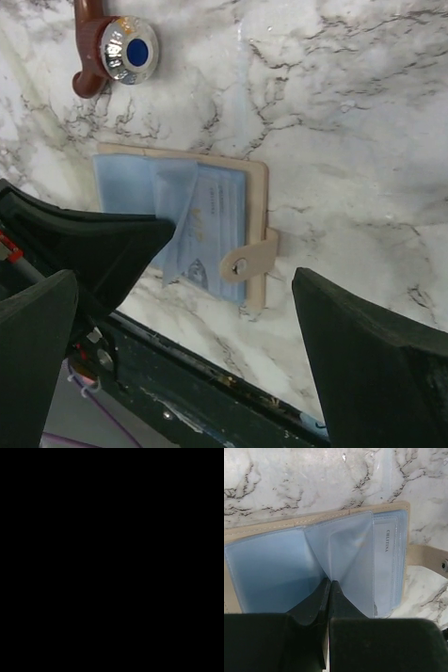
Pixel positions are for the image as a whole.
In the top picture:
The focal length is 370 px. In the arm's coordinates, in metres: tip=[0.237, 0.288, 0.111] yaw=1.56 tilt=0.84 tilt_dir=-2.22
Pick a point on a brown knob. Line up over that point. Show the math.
Brown knob: at (123, 52)
Spot straight below the gripper: (297, 210)
Offset right in the picture ≈ -0.099 m
Offset up in the picture ≈ 0.086 m
Picture right, in the arm's axes = (cos(yaw), sin(yaw)) = (cos(1.56), sin(1.56)) = (0.011, 1.000)
Picture up, in the arm's axes = (-sin(yaw), cos(yaw)) = (-1.000, 0.011)
Move = offset right × picture right + offset up × picture up = -0.099 × (0.011, 1.000) + 0.086 × (-1.000, 0.011) = (-0.087, -0.098) m
New position = tip + move = (0.237, 0.288) + (-0.087, -0.098) = (0.150, 0.190) m
Distance to move = √((-0.087)² + (-0.098)²) = 0.131 m
Lined up before moving (within 0.02 m)? 0.131 ≥ 0.02, so no
